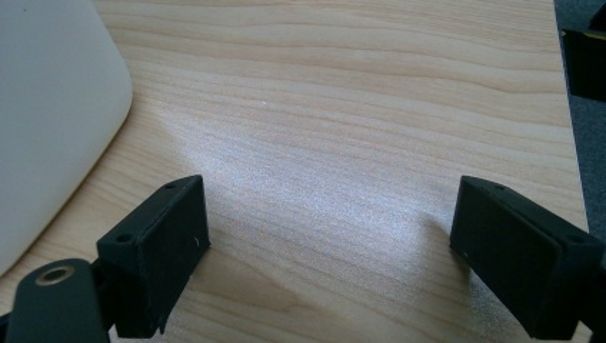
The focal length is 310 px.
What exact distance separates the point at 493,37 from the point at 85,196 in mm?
190

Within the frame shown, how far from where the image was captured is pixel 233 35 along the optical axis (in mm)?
151

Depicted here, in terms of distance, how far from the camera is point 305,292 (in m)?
0.093

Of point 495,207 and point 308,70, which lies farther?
point 308,70

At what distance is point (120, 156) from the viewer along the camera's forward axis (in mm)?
120

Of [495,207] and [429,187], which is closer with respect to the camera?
[495,207]

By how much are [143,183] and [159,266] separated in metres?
0.059

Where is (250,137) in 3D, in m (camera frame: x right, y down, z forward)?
(-0.020, -0.013, 0.122)

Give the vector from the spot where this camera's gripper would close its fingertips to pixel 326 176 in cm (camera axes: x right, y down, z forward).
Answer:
(0.0, -0.5, 0.0)

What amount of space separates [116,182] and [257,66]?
76mm

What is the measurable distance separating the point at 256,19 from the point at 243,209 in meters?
0.103

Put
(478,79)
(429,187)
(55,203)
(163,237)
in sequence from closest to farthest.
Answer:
1. (163,237)
2. (55,203)
3. (429,187)
4. (478,79)

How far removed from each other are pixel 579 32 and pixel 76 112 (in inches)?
61.99

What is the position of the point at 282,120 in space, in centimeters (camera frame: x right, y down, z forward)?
(-0.8, -2.0, 12.6)

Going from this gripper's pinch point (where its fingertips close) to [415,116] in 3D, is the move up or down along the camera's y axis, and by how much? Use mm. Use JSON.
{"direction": "up", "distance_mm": 29}

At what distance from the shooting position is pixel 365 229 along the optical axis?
0.103 m

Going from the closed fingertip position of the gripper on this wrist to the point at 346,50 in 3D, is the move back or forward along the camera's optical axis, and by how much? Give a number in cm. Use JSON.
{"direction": "forward", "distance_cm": 3.3}

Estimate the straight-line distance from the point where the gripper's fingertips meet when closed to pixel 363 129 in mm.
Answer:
30

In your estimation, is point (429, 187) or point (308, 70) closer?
point (429, 187)

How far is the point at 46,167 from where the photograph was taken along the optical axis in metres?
0.085

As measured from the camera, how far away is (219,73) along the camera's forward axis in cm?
13.9

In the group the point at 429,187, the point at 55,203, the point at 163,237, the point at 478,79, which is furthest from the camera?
the point at 478,79

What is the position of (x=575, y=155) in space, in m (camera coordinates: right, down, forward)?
(0.103, -0.006, 0.116)

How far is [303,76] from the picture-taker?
138 mm

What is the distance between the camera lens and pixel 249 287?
0.095 m

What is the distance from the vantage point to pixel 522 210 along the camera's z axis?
6.6 cm
